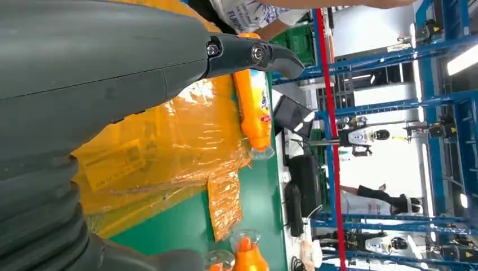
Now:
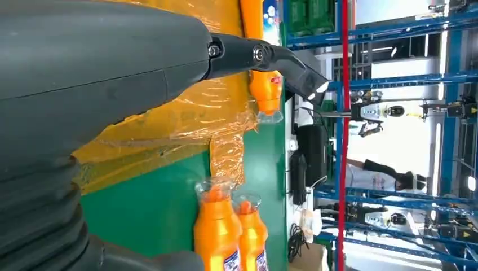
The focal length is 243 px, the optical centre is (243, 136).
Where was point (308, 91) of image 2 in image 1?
[296, 124]
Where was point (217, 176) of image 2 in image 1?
[216, 215]
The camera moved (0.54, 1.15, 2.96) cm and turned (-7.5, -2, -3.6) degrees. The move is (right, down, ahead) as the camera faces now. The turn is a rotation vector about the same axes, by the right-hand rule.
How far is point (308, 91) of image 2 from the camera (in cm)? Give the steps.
In image 1: (296, 124)
Lens distortion: small
Corrected for the turn = (296, 124) rotated by (7.5, 2, 3.6) degrees = (307, 95)
Parallax in y = 95 - 91 = 4 px, too small to triangulate
Depth by eye ≈ 86.9 cm
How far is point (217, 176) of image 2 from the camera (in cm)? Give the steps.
In image 1: (216, 215)
Lens distortion: small
Corrected for the turn = (216, 215) rotated by (7.5, 2, 3.6) degrees = (222, 179)
Parallax in x = 222 - 217 = 5 px, too small to triangulate
Depth by eye ≈ 43.4 cm
